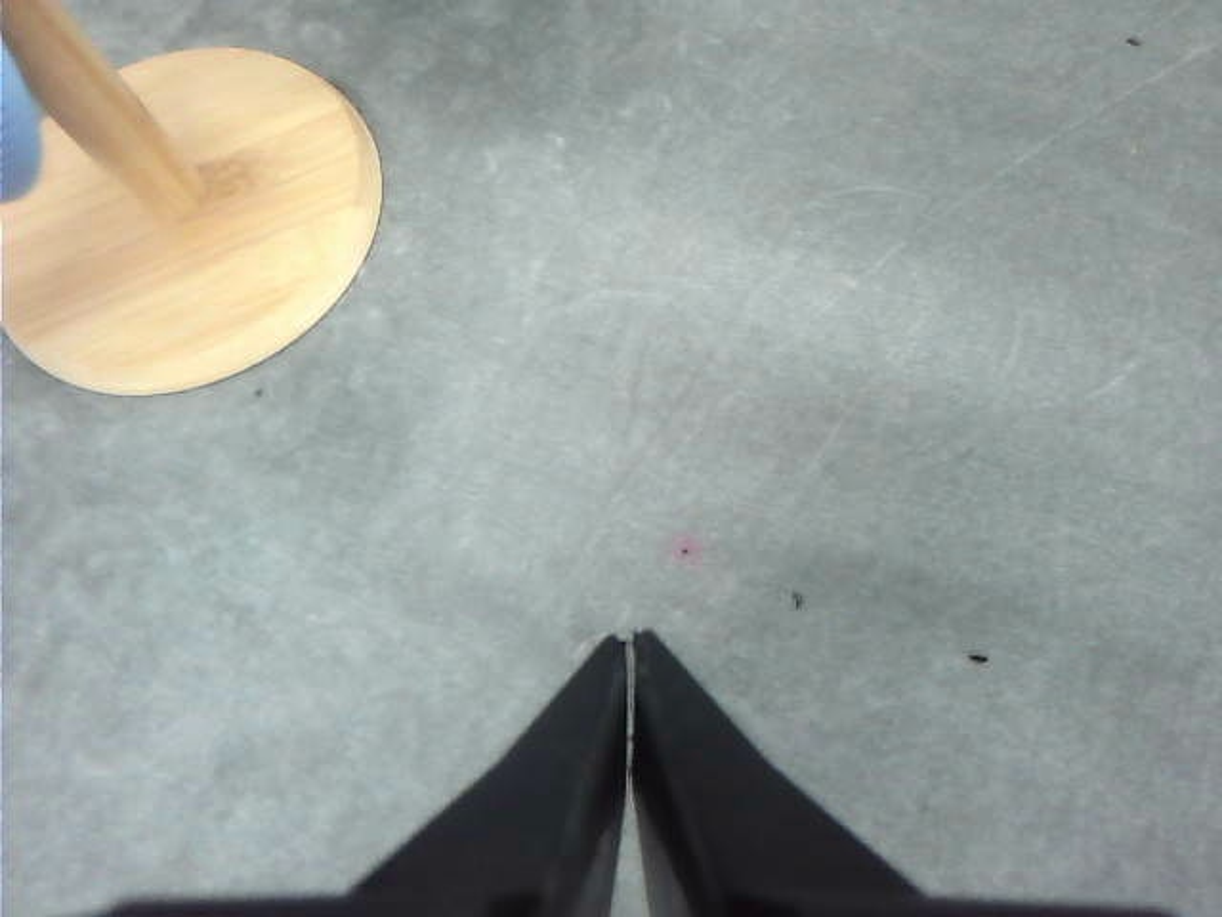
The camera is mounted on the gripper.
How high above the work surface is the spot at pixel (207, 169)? 1.6 cm
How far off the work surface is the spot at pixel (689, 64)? 0.0 cm
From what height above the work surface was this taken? 26.4 cm
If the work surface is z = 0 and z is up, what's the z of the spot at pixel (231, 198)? 1.5 cm
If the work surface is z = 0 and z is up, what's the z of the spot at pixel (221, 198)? 1.5 cm
